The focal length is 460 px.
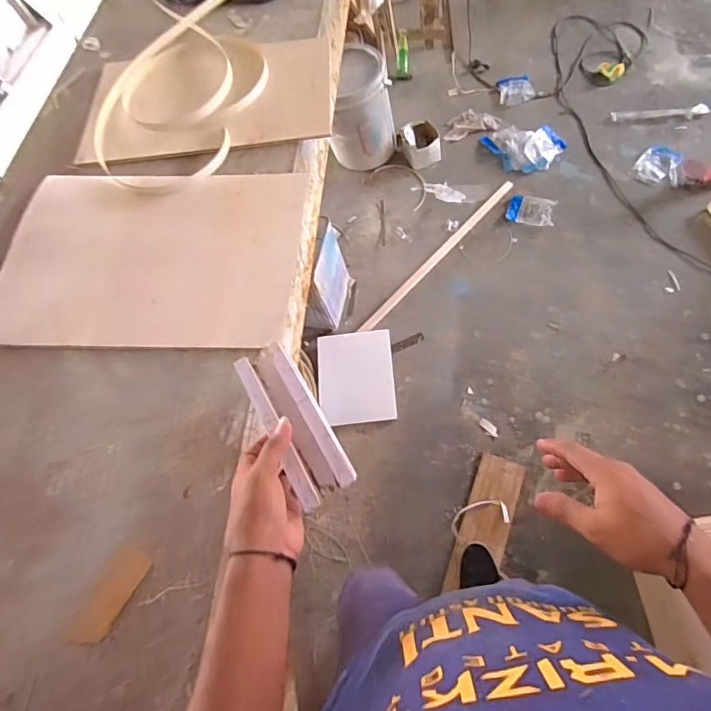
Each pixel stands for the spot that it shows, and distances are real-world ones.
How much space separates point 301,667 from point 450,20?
2.682 meters

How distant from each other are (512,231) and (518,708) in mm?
1627

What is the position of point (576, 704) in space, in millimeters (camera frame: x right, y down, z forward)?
(115, 177, 249)

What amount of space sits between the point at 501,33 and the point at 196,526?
2.457m

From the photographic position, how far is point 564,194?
66.52 inches

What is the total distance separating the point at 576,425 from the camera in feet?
4.532

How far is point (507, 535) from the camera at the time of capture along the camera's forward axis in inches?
51.49

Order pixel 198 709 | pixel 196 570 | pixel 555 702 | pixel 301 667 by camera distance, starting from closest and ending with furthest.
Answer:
1. pixel 555 702
2. pixel 198 709
3. pixel 196 570
4. pixel 301 667

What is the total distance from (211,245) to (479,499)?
1008mm

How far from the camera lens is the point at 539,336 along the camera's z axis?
1.499 m

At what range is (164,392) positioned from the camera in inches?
29.24

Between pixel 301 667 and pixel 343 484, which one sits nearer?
pixel 343 484

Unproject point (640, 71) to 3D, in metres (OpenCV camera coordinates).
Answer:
(1.268, -1.262, 1.806)

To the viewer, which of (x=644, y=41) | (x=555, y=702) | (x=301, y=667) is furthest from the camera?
(x=644, y=41)

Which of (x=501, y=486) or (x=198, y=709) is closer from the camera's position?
(x=198, y=709)

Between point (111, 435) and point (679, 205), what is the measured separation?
1908 millimetres

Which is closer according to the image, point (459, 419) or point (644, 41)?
point (459, 419)

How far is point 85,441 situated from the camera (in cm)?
73.9

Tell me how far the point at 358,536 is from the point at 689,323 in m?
1.246

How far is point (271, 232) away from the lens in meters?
0.803

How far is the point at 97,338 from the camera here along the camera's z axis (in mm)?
801

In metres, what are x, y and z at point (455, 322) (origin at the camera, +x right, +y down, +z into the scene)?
(0.349, -0.122, 1.555)

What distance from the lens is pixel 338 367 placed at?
5.037 ft
